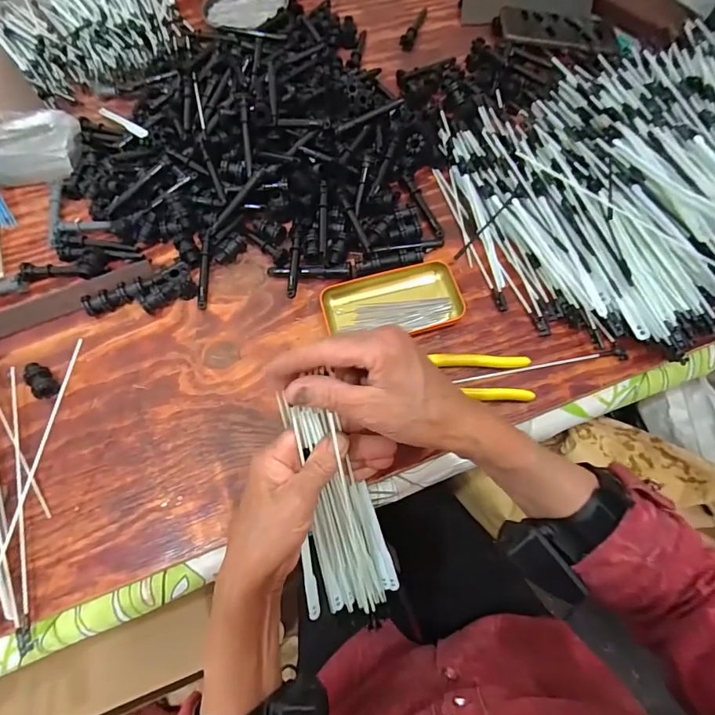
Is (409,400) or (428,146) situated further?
(428,146)

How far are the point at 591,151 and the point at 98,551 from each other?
632 mm

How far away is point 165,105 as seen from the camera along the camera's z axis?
23.81 inches

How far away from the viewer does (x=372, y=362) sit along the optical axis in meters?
0.289

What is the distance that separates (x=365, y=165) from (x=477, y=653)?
0.532m

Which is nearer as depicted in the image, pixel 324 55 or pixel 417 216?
pixel 417 216

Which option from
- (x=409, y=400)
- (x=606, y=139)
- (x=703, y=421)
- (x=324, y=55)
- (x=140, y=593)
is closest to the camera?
(x=409, y=400)

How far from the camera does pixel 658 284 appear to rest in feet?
1.436

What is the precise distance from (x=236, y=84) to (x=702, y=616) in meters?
0.705

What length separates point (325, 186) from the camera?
1.671 feet

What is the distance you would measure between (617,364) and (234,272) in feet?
1.399

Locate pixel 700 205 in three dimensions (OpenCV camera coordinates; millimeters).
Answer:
(320, -142, 411)

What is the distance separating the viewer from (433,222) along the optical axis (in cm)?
52.5

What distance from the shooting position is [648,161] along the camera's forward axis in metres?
0.434

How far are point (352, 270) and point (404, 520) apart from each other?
393 millimetres

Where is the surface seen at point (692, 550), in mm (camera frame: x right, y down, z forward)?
(227, 131, 299)

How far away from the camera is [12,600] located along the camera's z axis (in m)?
0.375

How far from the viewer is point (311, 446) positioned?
0.337 meters

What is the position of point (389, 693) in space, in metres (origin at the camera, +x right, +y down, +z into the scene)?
(0.032, 0.334, 0.438)

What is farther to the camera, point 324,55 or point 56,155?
point 324,55

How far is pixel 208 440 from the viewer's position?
433 mm

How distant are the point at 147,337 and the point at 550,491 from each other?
16.48 inches

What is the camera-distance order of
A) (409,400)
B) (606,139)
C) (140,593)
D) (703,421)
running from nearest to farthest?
1. (409,400)
2. (140,593)
3. (606,139)
4. (703,421)
